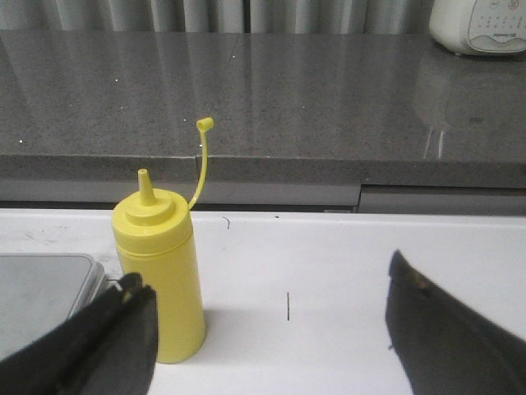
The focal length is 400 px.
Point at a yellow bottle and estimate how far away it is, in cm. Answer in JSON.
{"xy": [152, 221], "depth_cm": 30.6}
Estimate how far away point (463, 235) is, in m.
0.540
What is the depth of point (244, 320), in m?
0.431
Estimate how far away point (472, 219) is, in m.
0.569
